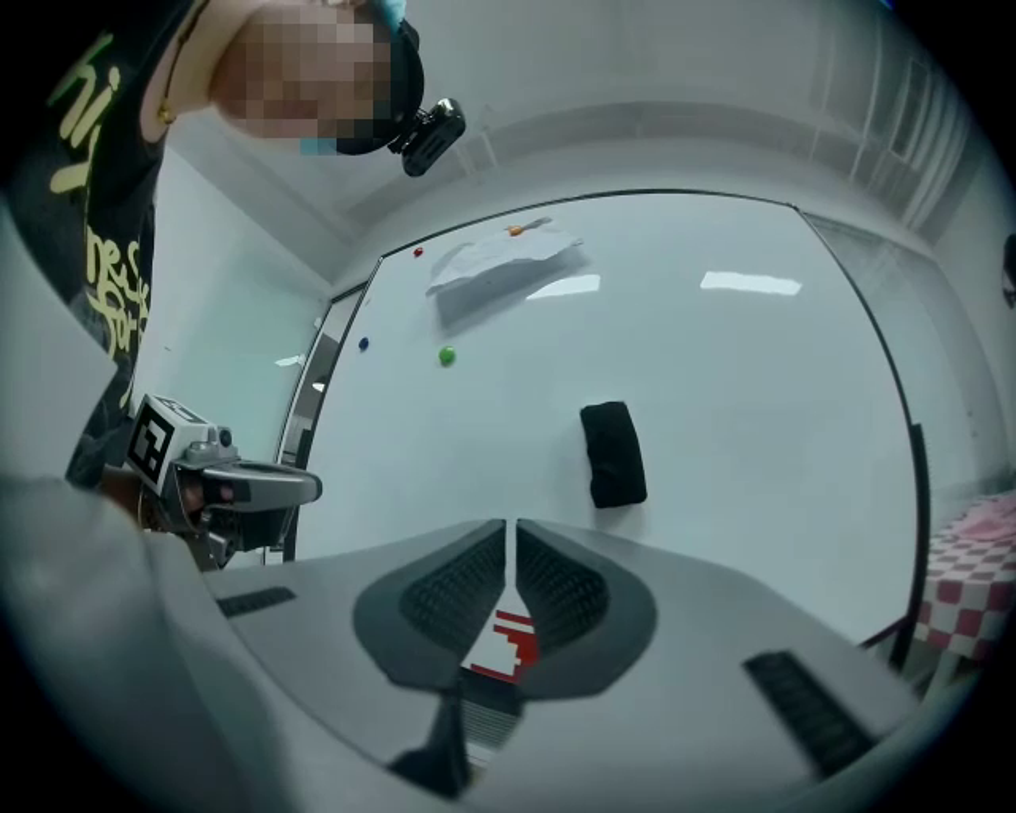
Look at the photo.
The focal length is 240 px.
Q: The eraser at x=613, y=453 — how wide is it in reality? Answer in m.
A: 0.058
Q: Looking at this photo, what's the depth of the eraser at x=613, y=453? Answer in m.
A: 0.232
